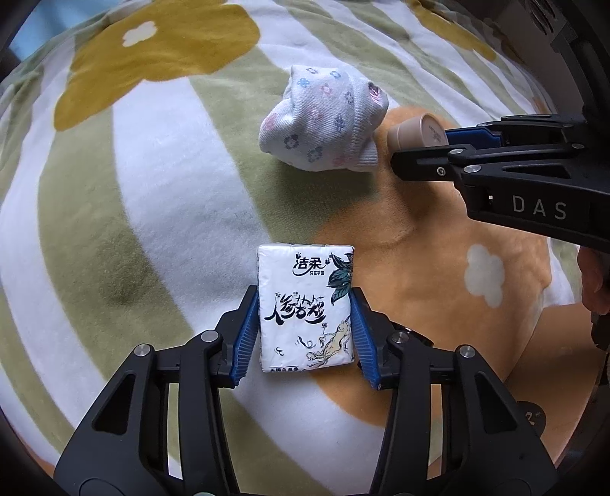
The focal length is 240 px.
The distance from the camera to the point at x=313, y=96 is 4 inches.
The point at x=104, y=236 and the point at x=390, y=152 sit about 7 inches from each other.
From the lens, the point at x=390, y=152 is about 5 inches away.
